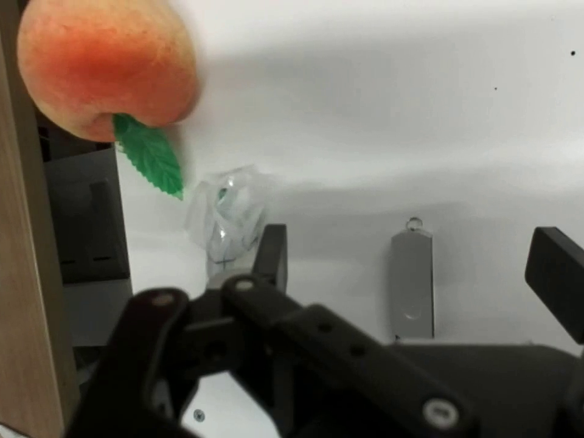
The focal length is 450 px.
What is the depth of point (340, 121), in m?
0.210
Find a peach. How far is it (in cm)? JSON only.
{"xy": [104, 49], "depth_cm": 17.6}
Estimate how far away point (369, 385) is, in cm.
7.3
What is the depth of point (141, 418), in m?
0.074
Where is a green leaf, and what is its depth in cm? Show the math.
Pixel: (148, 149)
Endpoints: (134, 165), (168, 142)
Span in pixels = √((168 − 134)² + (165 − 142)²) = 41 px
Physical span ≈ 2.0 cm
Distance from the camera = focal length × physical span / span in pixels = 450 × 2.0 / 41 = 22.0 cm
